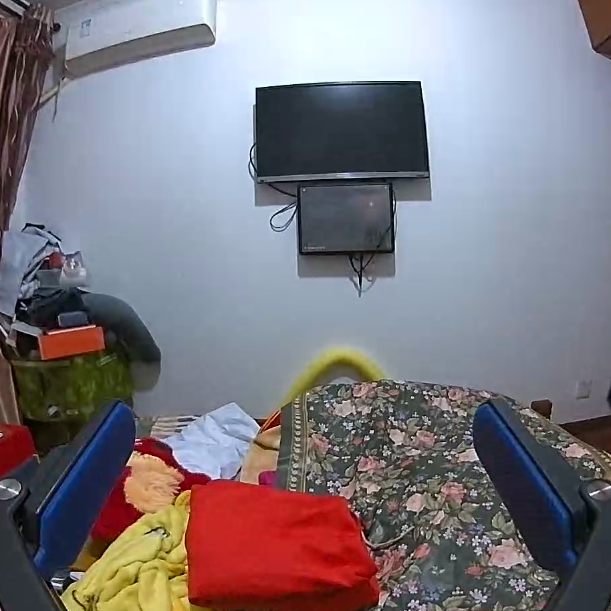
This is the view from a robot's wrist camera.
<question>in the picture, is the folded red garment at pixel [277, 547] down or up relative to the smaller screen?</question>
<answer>down</answer>
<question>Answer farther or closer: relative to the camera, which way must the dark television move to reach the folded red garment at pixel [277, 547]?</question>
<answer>closer</answer>
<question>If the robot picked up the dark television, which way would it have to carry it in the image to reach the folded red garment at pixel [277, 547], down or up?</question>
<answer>down</answer>
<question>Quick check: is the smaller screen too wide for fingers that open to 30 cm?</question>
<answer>yes</answer>
